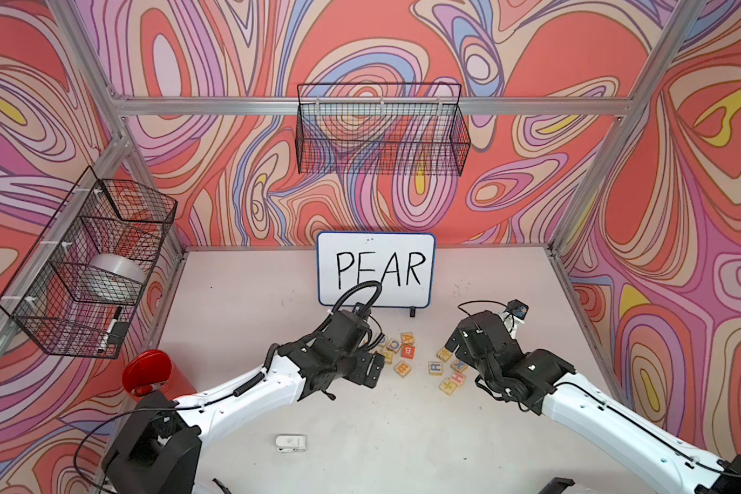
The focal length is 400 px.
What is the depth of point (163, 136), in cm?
97.8
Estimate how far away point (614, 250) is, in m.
0.997
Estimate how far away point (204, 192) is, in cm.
110.8
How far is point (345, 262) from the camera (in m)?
1.018
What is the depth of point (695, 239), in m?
0.757
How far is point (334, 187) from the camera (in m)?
1.110
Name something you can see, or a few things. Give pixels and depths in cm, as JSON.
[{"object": "white tape roll in basket", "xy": [124, 278], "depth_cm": 71.4}]
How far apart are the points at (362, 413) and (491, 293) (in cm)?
50.4
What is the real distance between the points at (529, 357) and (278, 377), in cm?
37.4
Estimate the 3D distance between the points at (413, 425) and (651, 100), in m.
0.902
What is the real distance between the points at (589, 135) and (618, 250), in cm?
29.4
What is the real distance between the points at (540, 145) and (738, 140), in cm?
39.9
